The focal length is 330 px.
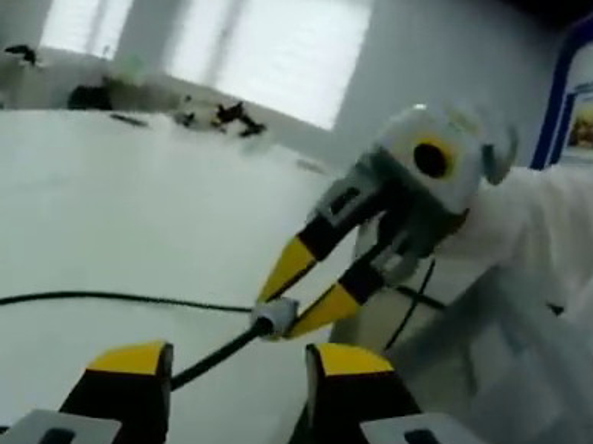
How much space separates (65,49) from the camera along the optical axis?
8.818ft

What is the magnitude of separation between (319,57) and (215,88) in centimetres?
93.3

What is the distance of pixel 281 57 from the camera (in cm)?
239.3

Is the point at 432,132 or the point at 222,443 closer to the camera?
the point at 432,132

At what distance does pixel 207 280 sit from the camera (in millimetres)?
455

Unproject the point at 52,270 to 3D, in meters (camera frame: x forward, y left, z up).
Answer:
(0.316, 0.296, -0.067)

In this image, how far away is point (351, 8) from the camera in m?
2.164

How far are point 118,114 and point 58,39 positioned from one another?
115.10 inches

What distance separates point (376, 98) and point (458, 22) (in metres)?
1.006

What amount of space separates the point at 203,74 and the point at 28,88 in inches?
62.44

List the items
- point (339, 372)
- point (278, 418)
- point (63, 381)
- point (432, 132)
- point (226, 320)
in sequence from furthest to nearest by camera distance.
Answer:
point (226, 320), point (278, 418), point (63, 381), point (432, 132), point (339, 372)

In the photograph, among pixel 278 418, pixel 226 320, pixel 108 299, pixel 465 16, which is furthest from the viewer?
pixel 465 16

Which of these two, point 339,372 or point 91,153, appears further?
point 91,153

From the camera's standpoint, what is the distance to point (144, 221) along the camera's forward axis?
20.82 inches

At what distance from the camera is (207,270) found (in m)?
0.479

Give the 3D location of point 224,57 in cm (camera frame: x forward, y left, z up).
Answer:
(246.9, 57.4, 140.4)

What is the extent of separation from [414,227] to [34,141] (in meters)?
0.886

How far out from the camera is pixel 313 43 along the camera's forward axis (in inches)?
90.99

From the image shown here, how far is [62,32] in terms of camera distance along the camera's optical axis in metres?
2.631

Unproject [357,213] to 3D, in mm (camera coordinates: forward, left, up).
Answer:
(220, -42, 5)

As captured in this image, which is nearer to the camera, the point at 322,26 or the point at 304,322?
the point at 304,322

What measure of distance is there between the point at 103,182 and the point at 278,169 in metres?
0.880

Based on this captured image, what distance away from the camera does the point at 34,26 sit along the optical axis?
8.721 feet
